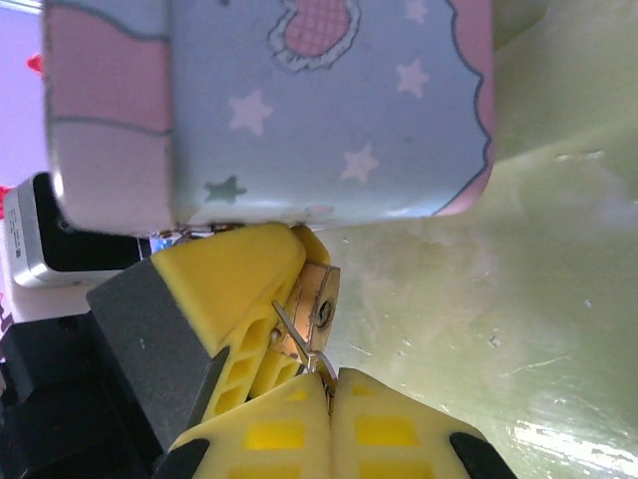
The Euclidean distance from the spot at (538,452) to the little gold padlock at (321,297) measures 7.1 cm.
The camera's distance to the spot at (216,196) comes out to 7.4 cm.
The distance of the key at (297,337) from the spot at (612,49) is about 10.4 cm.
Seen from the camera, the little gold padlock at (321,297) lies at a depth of 11.6 cm.
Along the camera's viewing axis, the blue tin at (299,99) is 7.1 cm out.
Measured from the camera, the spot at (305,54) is 7.0 cm away.
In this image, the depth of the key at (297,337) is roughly 11.2 cm.
